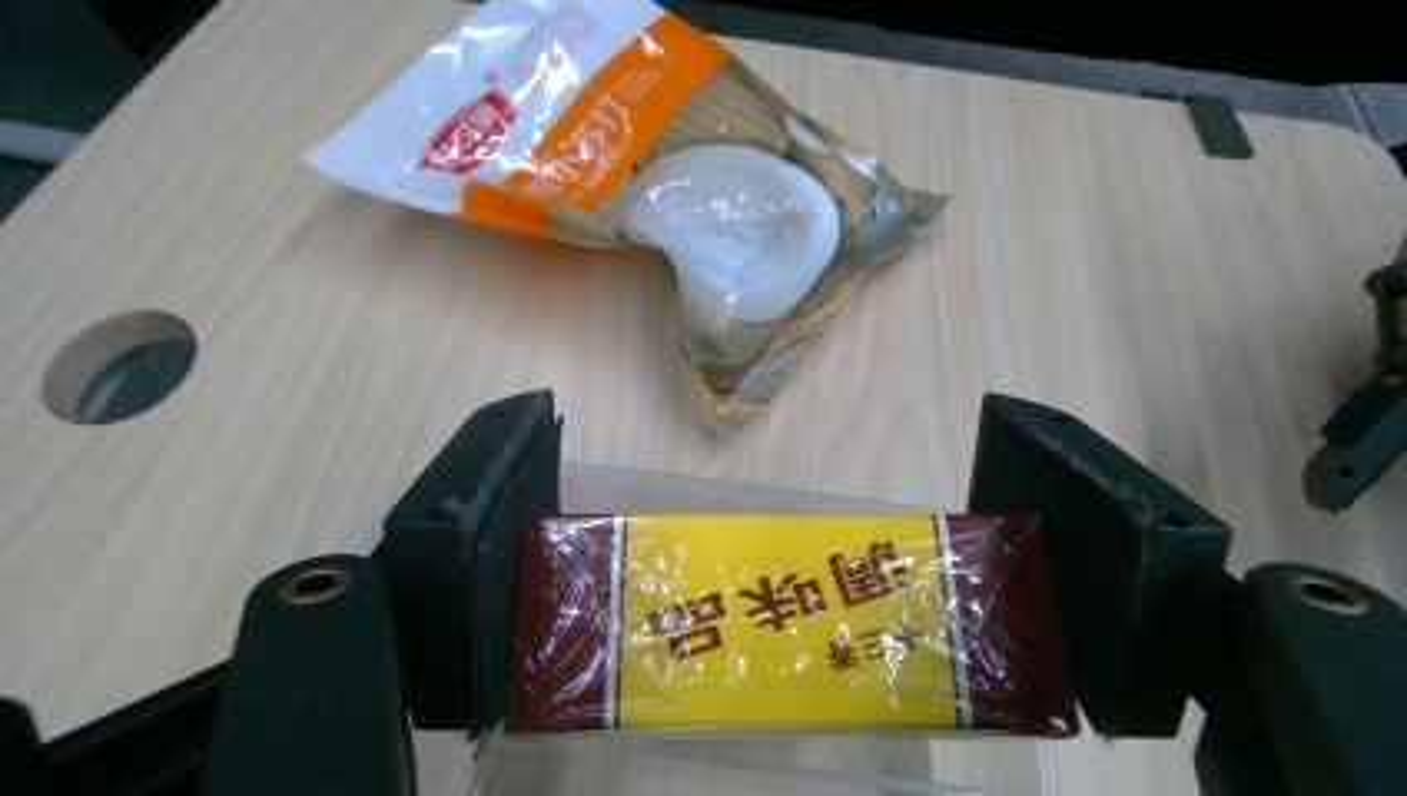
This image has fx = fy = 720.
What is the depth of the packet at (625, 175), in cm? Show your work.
Physical span ≈ 20.2 cm
Endpoints: (428, 47), (833, 312)
Span in the image = √((833 − 428)² + (312 − 47)²) = 484 px
Distance from the camera = focal length × physical span / span in the image = 720 × 20.2 / 484 = 30.0 cm
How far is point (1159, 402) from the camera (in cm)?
26.8
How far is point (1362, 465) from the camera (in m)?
0.190
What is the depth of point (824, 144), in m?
0.297
